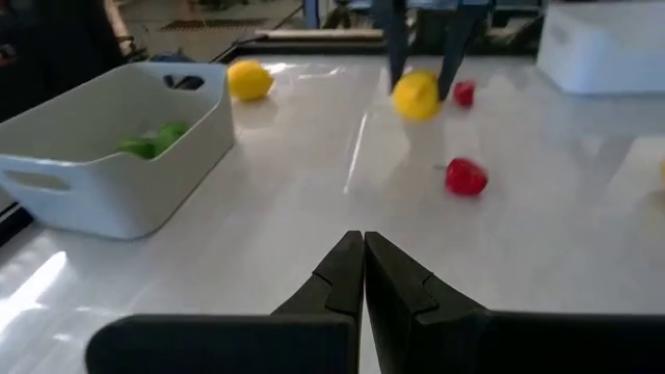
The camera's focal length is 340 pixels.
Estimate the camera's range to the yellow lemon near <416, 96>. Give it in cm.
29.6
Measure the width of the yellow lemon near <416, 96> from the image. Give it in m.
0.041
